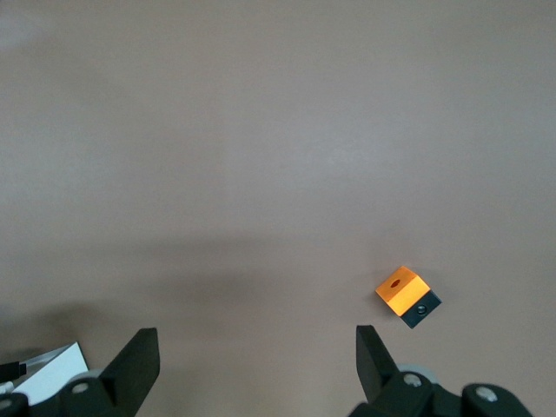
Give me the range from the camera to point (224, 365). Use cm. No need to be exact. Approximately 66 centimetres
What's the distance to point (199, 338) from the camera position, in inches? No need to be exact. Approximately 26 inches
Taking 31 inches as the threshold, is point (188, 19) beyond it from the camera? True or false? False
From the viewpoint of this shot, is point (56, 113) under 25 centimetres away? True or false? False
